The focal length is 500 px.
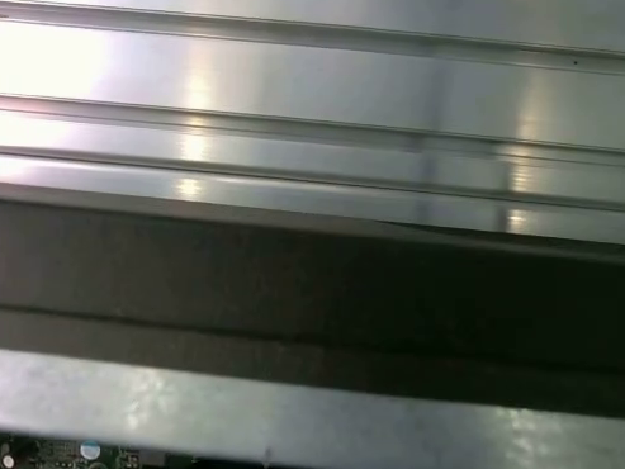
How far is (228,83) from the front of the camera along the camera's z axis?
7.92 inches

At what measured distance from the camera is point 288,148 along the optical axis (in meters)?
0.204

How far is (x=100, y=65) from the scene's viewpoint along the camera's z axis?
200 mm

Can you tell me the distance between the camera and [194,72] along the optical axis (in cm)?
20.1

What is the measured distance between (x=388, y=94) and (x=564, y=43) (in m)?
0.074

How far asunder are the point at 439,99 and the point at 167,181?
0.115 meters

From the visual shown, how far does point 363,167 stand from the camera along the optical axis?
0.203 metres

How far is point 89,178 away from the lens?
20.7 cm

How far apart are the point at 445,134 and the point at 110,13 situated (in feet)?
0.470

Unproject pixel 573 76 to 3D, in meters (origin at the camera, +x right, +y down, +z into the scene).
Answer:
(0.105, -0.063, 0.198)

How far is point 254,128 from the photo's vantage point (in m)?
0.204

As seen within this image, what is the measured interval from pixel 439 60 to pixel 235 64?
82 millimetres

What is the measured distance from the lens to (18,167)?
8.12 inches

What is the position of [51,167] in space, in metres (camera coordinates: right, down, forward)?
(-0.108, -0.028, 0.206)

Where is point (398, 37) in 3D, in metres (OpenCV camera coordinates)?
(0.035, -0.080, 0.201)

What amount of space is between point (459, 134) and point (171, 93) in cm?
11.7

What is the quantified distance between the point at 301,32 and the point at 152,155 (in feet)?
0.258

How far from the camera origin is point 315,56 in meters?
0.201
